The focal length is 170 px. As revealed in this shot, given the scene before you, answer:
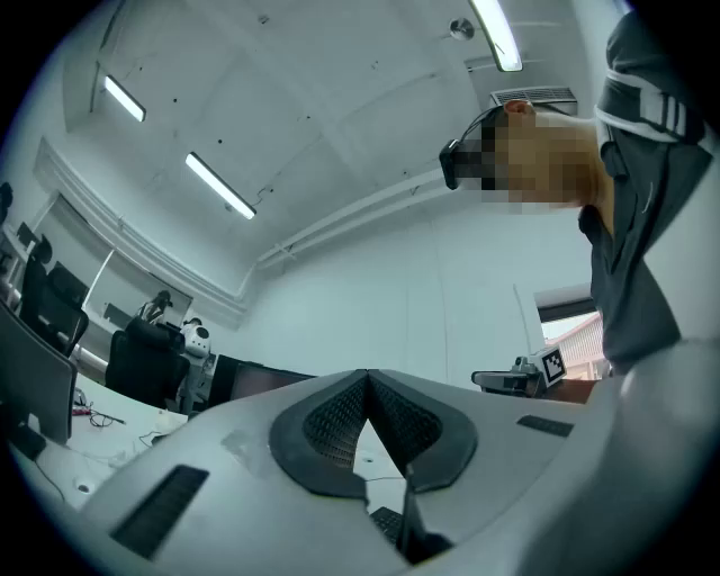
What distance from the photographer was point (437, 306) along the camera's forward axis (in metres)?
1.168

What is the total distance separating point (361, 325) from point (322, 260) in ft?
4.222

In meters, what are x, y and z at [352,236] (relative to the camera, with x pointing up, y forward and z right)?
(0.687, 2.252, -0.136)

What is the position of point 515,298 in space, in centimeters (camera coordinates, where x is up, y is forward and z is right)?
(-7.4, 87.8, 98.7)

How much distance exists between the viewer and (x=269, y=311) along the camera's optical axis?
2.496 meters

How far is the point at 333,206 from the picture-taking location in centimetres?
226.5

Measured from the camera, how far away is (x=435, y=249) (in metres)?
1.416

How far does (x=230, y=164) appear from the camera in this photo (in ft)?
5.376

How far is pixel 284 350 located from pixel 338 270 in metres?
1.163

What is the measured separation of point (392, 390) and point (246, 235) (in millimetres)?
3540

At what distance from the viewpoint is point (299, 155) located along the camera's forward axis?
1663 millimetres

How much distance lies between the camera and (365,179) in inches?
72.48

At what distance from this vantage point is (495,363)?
784mm

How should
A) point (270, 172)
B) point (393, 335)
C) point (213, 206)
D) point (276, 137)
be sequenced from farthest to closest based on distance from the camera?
point (213, 206), point (270, 172), point (276, 137), point (393, 335)

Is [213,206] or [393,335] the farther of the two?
[213,206]

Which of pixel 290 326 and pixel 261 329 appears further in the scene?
pixel 261 329

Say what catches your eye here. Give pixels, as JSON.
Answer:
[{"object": "keyboard", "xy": [388, 524]}]

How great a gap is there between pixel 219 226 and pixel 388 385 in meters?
3.506
